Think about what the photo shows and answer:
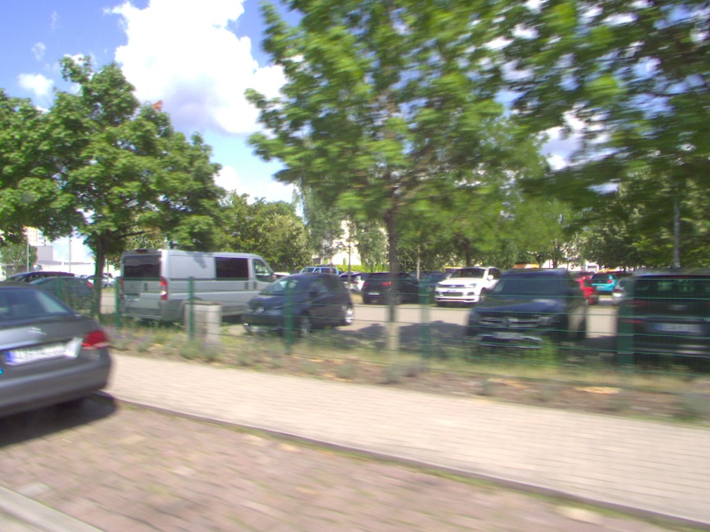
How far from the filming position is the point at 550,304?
6.35 m

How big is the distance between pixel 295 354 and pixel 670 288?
5.56 meters

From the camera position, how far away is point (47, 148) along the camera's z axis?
12.9 metres

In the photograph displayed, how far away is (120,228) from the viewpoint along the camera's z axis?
1507 centimetres

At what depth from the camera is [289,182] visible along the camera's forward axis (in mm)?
9147

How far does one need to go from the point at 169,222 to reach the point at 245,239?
1904 cm

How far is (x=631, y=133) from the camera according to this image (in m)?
6.15

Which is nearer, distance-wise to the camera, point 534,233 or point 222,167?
point 222,167

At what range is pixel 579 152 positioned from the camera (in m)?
9.57

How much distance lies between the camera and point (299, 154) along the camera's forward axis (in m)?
8.23

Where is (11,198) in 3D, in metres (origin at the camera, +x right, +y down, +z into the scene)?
(-8.28, -1.56, 12.53)

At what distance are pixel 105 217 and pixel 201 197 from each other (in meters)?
3.27

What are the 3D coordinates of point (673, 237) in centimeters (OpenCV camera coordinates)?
(1283, -110, 2122)

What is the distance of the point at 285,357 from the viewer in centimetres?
822

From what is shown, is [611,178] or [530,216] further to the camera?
[530,216]

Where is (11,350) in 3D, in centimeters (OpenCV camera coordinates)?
(-314, 74, 472)

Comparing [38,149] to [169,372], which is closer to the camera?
[169,372]

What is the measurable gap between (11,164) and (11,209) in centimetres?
111

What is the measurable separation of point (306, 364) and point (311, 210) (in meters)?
22.6

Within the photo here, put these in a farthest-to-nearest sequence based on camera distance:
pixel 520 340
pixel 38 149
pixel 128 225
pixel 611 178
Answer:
pixel 128 225 → pixel 38 149 → pixel 611 178 → pixel 520 340

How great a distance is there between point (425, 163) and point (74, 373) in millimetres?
6029

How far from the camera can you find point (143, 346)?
9.19 m

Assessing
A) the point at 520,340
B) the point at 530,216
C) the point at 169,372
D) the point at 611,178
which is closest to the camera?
the point at 169,372
